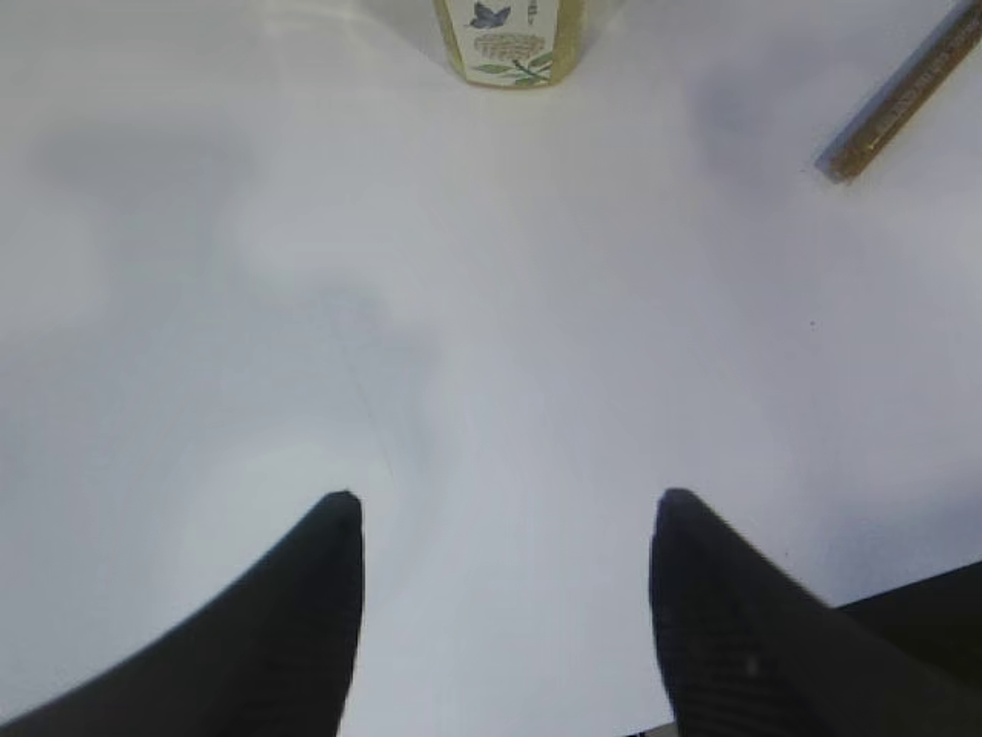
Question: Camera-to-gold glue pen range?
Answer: 334 millimeters

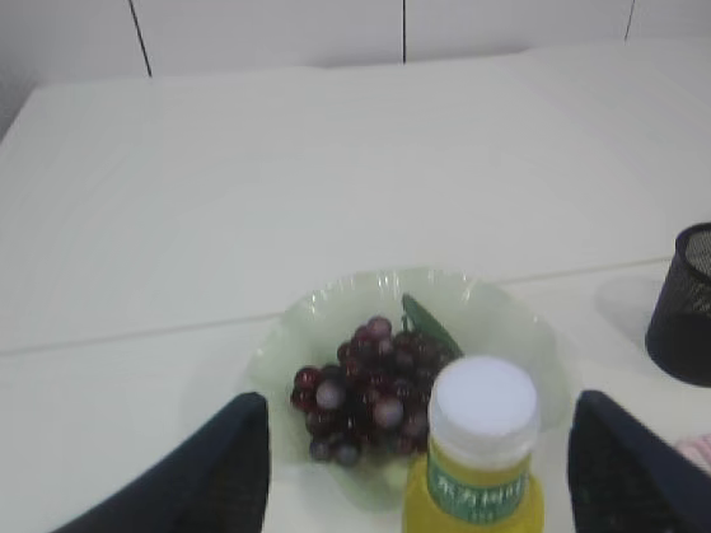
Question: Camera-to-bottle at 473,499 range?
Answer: 227 millimeters

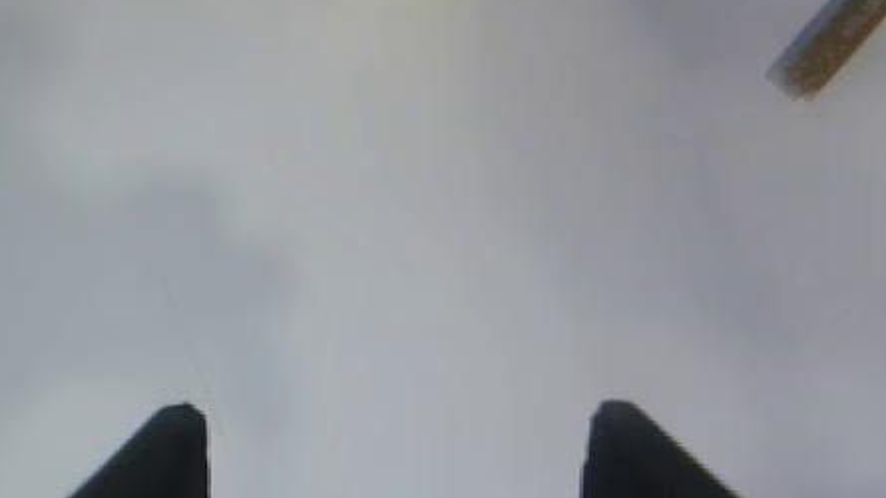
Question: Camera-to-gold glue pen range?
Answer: 348 millimeters

